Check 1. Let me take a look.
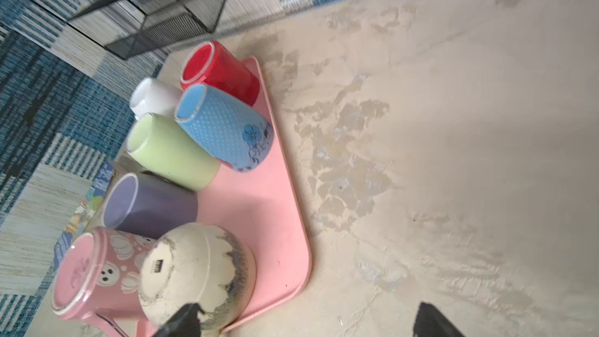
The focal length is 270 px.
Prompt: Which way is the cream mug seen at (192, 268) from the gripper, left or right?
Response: Left

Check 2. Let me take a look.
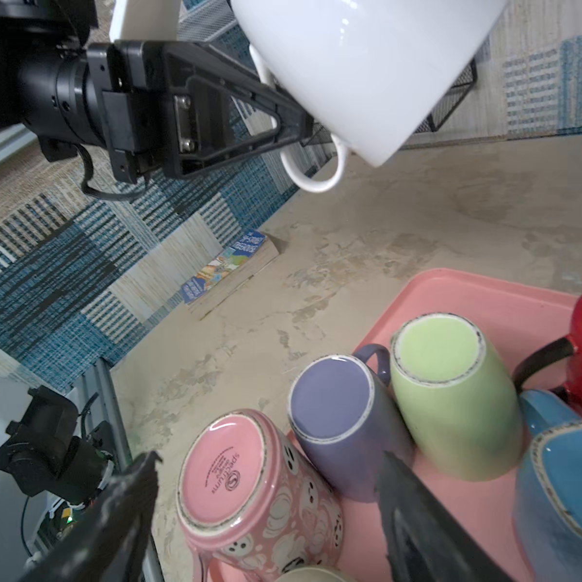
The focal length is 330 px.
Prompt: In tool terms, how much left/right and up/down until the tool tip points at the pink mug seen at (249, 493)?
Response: Left 0.9 cm and down 11.0 cm

